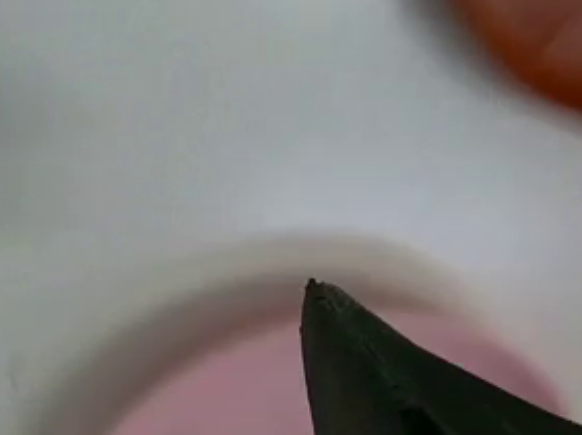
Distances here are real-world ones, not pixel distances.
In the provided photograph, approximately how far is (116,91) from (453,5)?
10.4cm

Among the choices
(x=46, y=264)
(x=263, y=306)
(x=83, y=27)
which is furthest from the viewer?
(x=263, y=306)

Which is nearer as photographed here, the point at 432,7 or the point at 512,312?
the point at 432,7

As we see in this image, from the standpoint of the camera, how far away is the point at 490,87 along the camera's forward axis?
26.6cm

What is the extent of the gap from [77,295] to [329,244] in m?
0.085

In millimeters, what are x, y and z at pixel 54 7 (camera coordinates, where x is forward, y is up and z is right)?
(217, 59, -66)

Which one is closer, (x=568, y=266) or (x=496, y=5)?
(x=496, y=5)

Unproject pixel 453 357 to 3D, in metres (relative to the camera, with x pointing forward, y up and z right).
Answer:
(0.306, -0.051, 0.058)

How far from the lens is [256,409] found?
297 mm

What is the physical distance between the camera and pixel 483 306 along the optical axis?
30.4 cm

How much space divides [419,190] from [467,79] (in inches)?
1.53

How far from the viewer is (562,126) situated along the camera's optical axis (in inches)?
10.99

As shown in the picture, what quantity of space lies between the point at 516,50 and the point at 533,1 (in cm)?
1.5

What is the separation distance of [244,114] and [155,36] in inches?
1.44

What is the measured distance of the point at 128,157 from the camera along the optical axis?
241 millimetres

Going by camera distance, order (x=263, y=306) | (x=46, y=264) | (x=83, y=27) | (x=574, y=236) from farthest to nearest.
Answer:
(x=574, y=236), (x=263, y=306), (x=46, y=264), (x=83, y=27)

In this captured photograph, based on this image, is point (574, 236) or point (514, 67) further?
point (574, 236)

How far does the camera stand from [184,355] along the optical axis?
10.97 inches

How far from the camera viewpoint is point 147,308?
266mm

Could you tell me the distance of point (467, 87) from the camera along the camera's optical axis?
263 mm

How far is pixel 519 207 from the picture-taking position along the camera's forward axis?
28.9 cm

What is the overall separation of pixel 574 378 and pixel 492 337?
0.045 metres

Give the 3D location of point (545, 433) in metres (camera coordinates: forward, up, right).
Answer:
(0.081, -0.020, 0.024)
